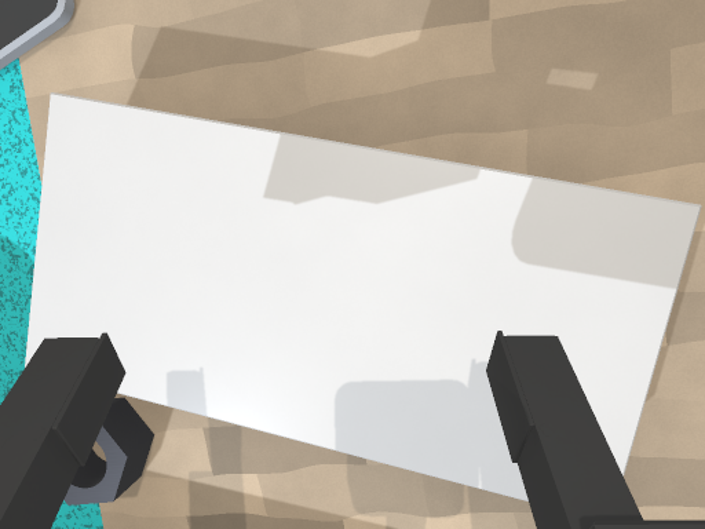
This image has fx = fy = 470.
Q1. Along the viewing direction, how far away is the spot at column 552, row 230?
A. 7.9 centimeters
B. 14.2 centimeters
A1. B.

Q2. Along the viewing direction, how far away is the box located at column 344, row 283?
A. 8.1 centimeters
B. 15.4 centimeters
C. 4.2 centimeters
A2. B.

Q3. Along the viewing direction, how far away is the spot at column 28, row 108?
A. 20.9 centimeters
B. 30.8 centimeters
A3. A.

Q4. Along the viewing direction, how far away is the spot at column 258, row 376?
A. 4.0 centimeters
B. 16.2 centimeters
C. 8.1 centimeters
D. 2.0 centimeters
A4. B.

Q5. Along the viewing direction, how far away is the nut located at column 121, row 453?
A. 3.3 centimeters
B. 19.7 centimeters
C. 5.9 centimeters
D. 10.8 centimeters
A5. B.

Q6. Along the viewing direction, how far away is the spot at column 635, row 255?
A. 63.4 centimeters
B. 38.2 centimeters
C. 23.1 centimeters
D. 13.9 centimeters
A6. D.

